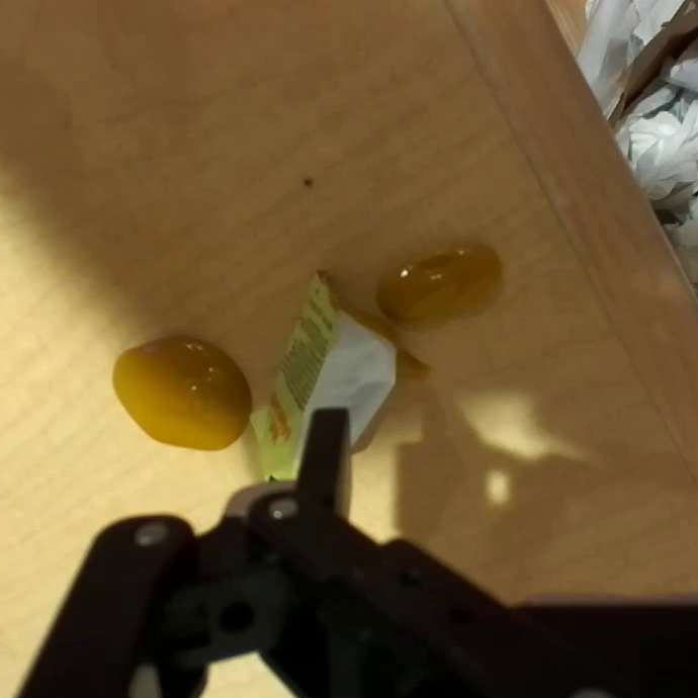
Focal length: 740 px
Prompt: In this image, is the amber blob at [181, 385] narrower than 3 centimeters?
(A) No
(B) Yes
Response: A

